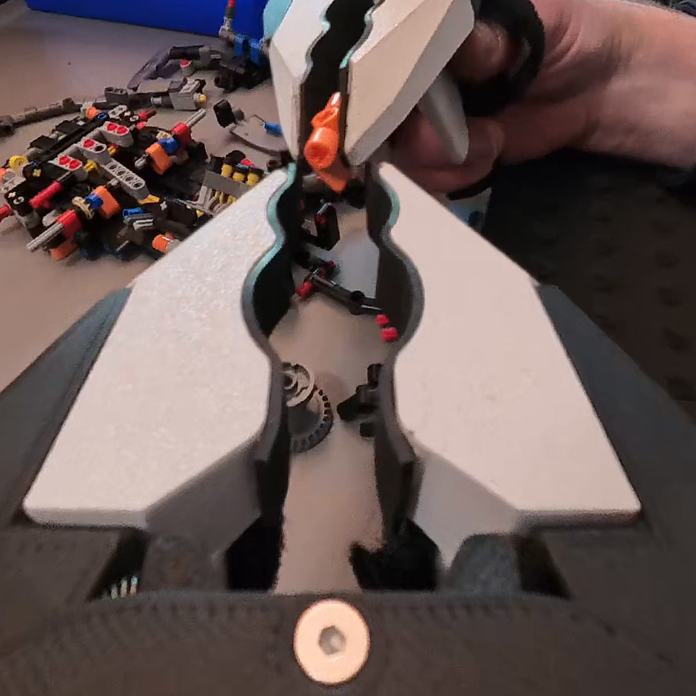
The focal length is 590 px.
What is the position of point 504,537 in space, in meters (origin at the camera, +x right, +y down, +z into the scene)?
(0.016, 0.019, 0.067)

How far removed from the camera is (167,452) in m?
0.072

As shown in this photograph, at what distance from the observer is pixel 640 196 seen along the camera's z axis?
0.882ft

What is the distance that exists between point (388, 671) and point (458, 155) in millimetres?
155

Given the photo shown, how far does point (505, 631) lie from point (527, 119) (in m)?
0.245

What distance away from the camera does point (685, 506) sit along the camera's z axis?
69 mm

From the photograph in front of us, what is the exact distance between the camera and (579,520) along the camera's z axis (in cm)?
6.8

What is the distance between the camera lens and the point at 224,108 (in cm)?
33.7

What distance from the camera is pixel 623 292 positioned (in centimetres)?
23.4

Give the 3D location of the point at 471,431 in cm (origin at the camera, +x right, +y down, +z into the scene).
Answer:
(1.5, 0.9, 7.5)

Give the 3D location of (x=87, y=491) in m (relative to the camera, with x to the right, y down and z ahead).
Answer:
(-0.029, 0.015, 0.069)

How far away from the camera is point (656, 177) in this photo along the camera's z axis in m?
0.275

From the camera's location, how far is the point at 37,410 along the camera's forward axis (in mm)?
76

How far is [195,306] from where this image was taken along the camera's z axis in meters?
0.090
